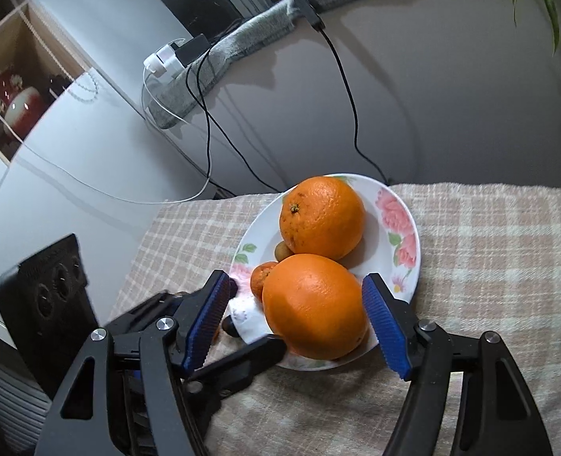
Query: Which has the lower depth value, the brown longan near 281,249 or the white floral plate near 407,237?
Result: Of the brown longan near 281,249 and the white floral plate near 407,237, the shallower in depth is the white floral plate.
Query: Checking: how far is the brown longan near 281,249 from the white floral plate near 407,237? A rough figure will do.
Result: Between the brown longan near 281,249 and the white floral plate near 407,237, the distance is 0.11 m.
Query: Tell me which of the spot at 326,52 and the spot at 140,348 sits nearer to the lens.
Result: Of the two, the spot at 326,52 and the spot at 140,348, the one nearest the camera is the spot at 140,348.
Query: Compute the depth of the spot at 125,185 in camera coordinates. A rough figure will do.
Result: Relative to the camera, the spot at 125,185 sits at a depth of 0.48 m.
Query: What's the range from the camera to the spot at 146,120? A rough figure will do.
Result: From where the picture was taken, the spot at 146,120 is about 0.49 m away.
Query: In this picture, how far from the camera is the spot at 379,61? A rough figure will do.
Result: In this image, the depth of the spot at 379,61 is roughly 0.23 m.
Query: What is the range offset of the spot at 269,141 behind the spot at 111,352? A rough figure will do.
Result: Taking the spot at 111,352 as the reference, the spot at 269,141 is farther away by 0.38 m.
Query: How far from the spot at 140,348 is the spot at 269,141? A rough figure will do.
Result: Measured in 3D, the distance from the spot at 269,141 to the spot at 140,348 is 0.43 m.
